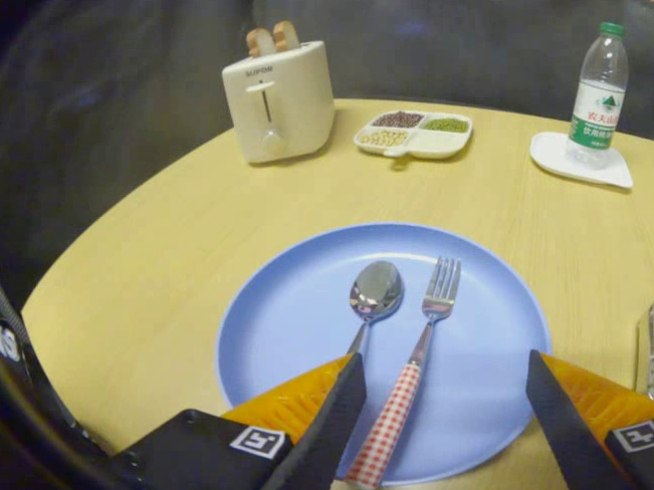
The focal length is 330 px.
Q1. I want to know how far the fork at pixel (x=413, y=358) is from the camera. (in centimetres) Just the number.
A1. 18.1

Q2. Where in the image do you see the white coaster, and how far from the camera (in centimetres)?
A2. (x=549, y=154), 35.6 centimetres

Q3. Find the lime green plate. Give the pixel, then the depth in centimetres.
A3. not in view

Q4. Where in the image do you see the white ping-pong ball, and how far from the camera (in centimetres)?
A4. white ping-pong ball not visible

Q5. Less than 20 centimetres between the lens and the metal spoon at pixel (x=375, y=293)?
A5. no

